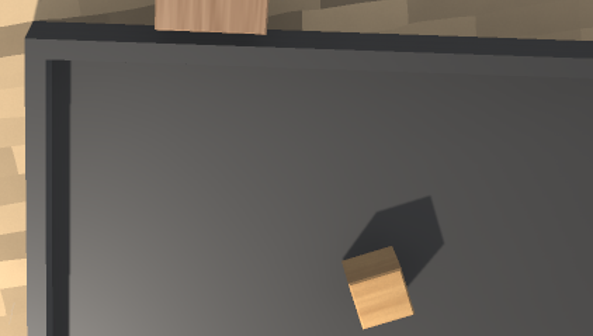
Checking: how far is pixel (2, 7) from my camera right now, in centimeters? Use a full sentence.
From the lens, pixel (2, 7) is about 42.5cm away.
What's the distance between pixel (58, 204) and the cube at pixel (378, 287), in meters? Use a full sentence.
From pixel (58, 204) to the cube at pixel (378, 287) it is 0.131m.
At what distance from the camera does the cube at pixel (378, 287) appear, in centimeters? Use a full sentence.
From where the picture was taken, the cube at pixel (378, 287) is about 45.5cm away.
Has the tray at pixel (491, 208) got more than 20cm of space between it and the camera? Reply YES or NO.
YES
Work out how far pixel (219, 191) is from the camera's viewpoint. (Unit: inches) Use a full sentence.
The estimated depth of pixel (219, 191) from the camera is 18.0in.
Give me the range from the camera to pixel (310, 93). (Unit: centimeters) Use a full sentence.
The range from the camera to pixel (310, 93) is 44.6cm.
